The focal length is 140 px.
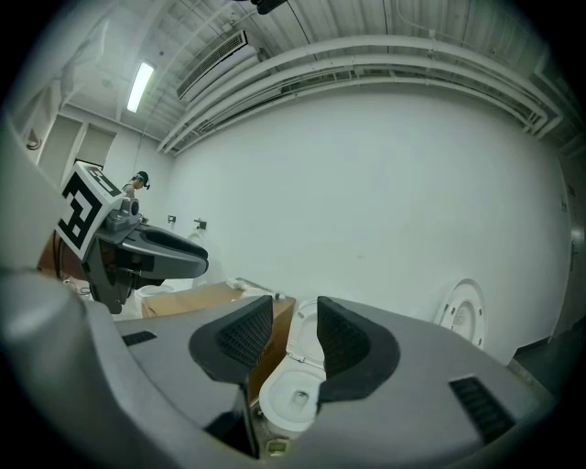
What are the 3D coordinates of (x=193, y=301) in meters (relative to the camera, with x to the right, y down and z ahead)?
(-0.610, 0.430, 0.682)

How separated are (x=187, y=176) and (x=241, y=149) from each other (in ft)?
4.637

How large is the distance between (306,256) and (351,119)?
1.185m

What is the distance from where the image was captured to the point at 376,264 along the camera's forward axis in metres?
0.781

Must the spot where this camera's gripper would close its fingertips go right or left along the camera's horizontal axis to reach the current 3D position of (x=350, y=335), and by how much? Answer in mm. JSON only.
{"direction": "right", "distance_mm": 37}

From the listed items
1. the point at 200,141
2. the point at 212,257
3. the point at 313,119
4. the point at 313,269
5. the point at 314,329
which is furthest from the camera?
the point at 200,141

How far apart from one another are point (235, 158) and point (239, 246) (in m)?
1.042

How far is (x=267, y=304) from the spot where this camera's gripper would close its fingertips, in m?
0.017

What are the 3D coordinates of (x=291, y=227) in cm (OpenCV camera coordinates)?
(-1.6, -2.8, 105.2)

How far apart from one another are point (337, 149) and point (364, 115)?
16.49 inches

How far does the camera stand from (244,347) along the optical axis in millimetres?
69

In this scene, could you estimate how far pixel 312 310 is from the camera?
698mm

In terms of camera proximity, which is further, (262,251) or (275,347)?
(262,251)

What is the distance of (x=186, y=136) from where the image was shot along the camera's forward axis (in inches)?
79.14

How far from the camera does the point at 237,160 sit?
1430 millimetres

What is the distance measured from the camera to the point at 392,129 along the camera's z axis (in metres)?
0.779

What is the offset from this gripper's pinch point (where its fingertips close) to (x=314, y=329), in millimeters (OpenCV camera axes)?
(123, 493, 566)

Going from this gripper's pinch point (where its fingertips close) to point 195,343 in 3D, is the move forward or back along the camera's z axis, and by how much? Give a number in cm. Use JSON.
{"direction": "back", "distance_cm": 6.1}

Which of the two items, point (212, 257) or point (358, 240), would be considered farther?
point (212, 257)

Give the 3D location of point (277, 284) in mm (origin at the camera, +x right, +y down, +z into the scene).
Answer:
(-126, 423, 1056)

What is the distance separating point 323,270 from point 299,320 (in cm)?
35.8

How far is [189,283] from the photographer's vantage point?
111.7 cm

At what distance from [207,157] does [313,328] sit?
8.084 ft

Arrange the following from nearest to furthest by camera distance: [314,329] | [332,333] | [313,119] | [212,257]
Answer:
1. [332,333]
2. [314,329]
3. [313,119]
4. [212,257]

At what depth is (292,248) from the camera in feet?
3.389

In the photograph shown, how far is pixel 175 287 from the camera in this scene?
106.6cm

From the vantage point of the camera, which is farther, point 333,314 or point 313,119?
point 313,119
